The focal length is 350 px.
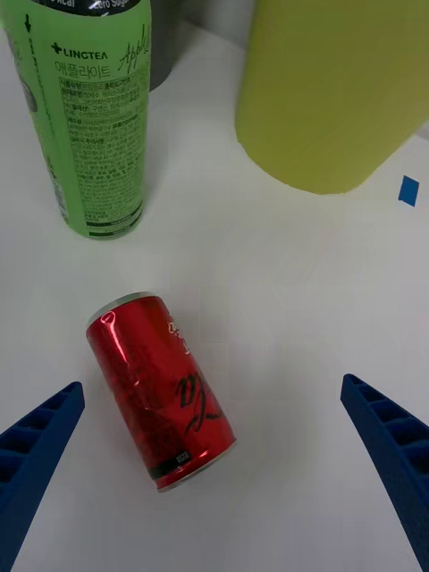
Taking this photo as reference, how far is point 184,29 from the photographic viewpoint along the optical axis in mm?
411

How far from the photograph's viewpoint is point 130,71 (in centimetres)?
16.0

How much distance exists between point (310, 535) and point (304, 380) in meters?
0.098

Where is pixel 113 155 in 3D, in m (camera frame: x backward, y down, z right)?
(-0.198, -0.074, -0.056)

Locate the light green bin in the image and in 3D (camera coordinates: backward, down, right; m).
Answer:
(330, 88), at (-0.244, -0.139, 0.082)

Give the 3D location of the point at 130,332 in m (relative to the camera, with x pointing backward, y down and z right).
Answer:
(-0.198, 0.026, -0.046)

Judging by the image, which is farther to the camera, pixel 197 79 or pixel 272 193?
pixel 197 79

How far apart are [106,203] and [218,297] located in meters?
0.107

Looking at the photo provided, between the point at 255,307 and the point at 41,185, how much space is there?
0.199m

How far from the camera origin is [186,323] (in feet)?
0.858

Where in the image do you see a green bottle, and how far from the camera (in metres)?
(88, 107), 0.165 metres

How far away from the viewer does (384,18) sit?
196 mm

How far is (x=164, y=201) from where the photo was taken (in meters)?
0.302

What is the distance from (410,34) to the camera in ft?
0.655

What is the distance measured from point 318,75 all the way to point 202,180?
0.411 ft

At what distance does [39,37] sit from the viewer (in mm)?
138

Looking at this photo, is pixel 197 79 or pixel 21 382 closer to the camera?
pixel 21 382

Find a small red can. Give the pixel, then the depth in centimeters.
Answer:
(162, 391), 18.9 centimeters

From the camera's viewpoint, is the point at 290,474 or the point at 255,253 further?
the point at 255,253

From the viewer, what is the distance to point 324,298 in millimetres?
295
